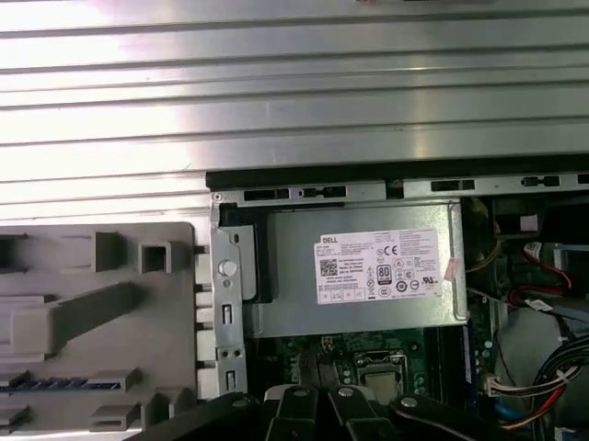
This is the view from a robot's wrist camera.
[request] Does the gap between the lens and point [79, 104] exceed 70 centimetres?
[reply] no
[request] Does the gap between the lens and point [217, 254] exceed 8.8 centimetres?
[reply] yes
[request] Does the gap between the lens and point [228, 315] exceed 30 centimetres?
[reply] no
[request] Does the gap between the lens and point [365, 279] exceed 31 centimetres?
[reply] no
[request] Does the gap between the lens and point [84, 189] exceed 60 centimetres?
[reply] no
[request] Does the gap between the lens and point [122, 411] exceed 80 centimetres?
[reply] no
